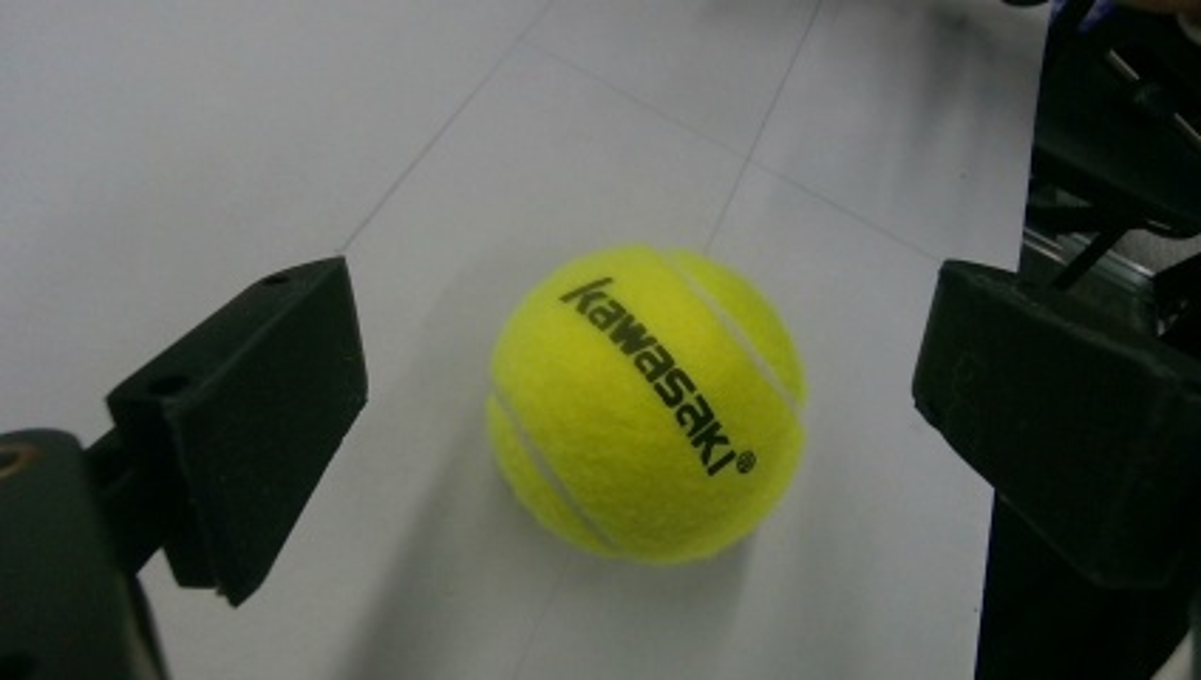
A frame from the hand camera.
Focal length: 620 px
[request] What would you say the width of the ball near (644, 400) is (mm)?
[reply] 59 mm
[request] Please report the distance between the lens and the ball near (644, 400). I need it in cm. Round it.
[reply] 10 cm
